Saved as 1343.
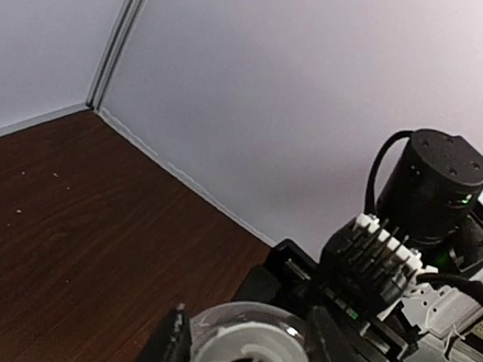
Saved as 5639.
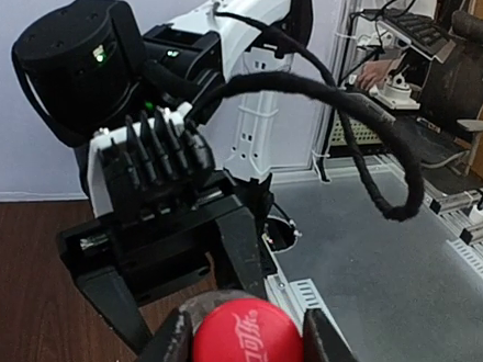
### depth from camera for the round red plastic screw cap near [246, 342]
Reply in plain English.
Around 8.1 cm.

